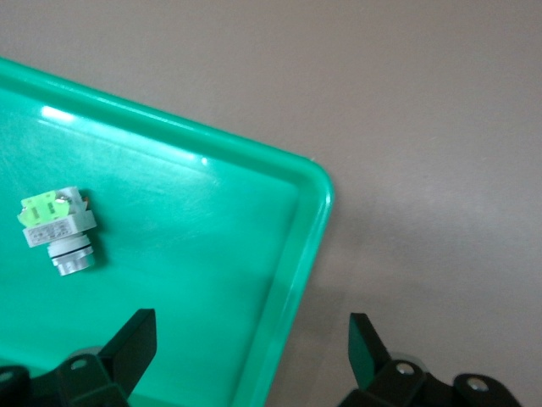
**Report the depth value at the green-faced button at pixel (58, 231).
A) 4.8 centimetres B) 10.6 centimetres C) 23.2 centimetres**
C

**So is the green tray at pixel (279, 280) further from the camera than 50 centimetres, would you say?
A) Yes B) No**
B

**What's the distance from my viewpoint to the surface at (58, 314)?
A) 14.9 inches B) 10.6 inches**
B

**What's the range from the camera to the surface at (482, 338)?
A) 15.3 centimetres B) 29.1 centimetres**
B

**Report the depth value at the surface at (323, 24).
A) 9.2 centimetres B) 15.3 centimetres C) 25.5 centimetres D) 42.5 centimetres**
C

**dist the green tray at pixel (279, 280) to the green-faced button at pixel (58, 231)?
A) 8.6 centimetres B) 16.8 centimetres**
B

